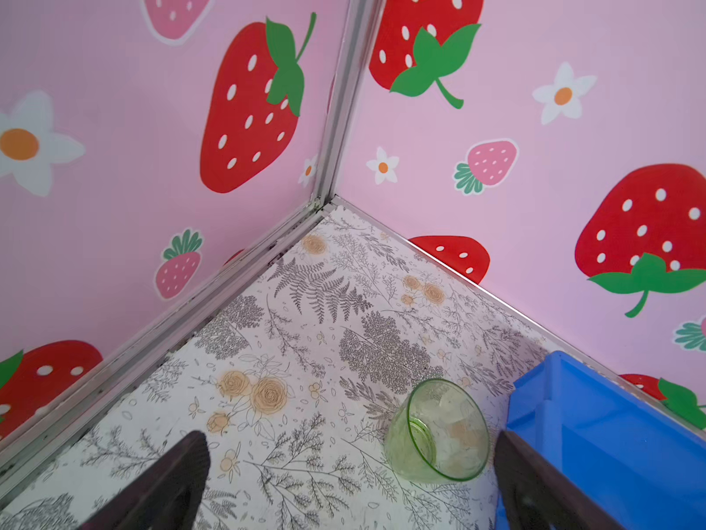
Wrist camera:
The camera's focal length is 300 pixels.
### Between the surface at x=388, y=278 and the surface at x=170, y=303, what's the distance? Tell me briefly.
~32 cm

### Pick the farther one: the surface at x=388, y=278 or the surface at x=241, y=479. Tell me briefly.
Probably the surface at x=388, y=278.

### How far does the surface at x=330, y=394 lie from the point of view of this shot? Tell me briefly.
Its depth is about 35 cm.

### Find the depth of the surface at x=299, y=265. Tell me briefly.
Close to 46 cm.

